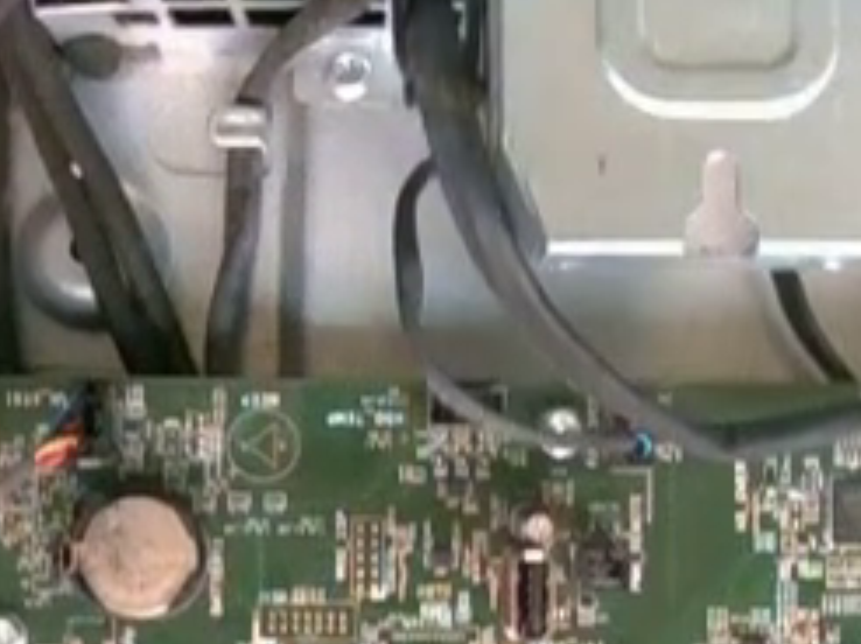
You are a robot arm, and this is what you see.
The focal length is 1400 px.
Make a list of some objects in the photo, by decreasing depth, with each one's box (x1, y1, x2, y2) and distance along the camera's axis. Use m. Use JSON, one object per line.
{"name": "black cable", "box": [0, 14, 196, 374], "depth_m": 0.249}
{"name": "black cable", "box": [774, 270, 858, 385], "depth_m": 0.240}

